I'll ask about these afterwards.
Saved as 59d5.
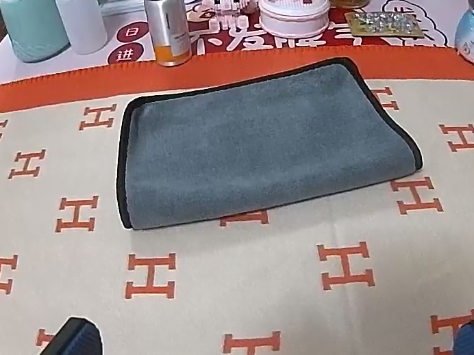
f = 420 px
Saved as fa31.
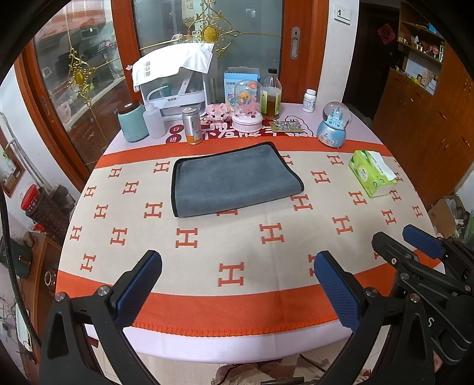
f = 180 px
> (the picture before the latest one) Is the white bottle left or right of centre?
left
